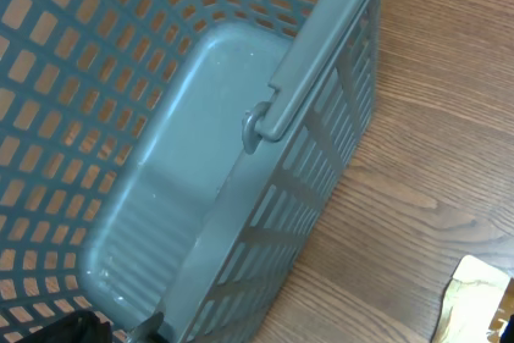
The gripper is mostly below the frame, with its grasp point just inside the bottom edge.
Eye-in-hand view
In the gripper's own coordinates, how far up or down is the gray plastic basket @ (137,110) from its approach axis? down by 3.6 cm
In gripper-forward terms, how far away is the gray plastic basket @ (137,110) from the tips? 36.3 cm
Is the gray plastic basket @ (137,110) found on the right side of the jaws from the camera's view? no
